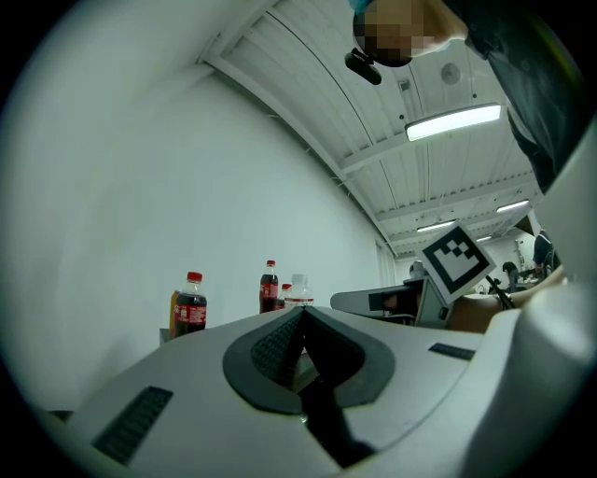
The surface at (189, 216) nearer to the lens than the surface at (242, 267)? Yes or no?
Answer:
yes
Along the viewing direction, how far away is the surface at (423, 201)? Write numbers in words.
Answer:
two hundred forty-six centimetres
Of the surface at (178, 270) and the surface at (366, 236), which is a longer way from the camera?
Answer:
the surface at (366, 236)
